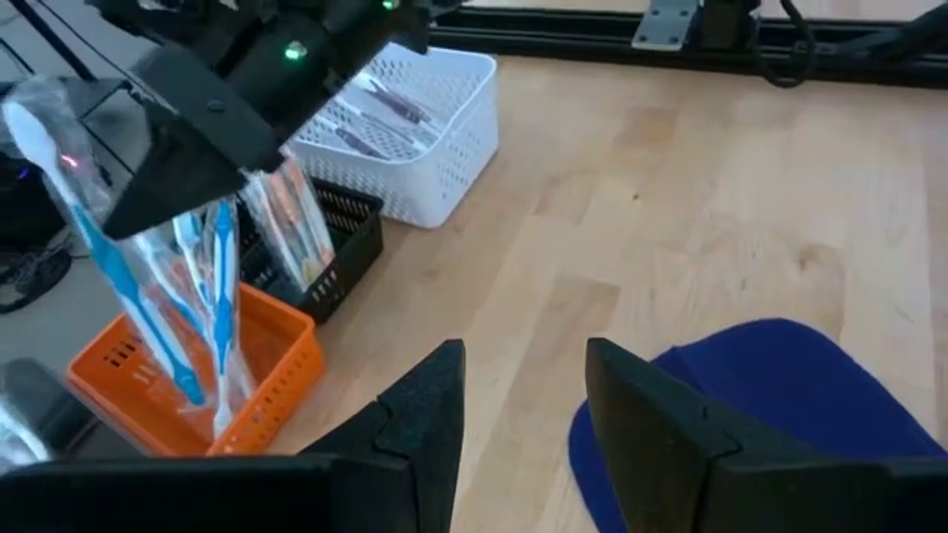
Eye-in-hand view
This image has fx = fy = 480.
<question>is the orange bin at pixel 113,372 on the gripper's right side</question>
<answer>nope</answer>
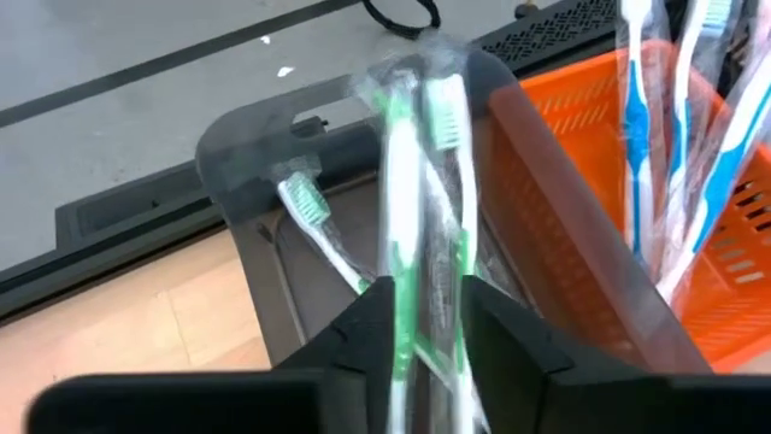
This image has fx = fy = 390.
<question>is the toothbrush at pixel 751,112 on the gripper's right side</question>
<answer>yep</answer>
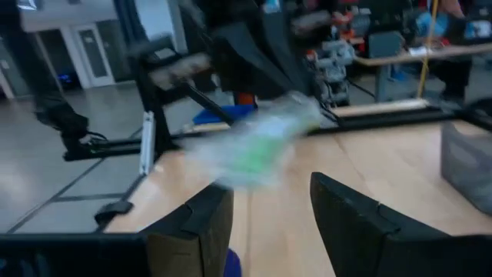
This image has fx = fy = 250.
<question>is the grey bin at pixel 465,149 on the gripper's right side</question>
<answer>yep</answer>
